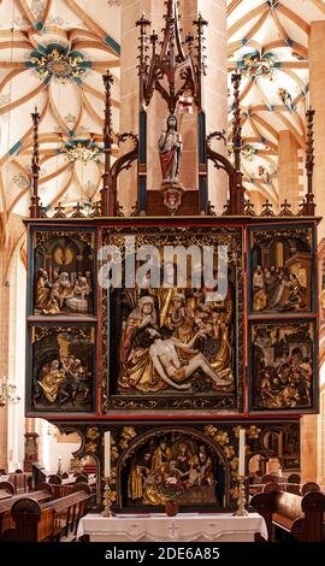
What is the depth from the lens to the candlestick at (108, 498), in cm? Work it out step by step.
Opposite edges: (107, 478), (107, 517)
Real size parallel to the image plane ≈ 38.0 cm
Size in the image = 517 - 478 = 39 px
Focal length ≈ 1050 px
Distance = focal length · real size / size in the image = 1050 · 38.0 / 39 = 1023.1 cm
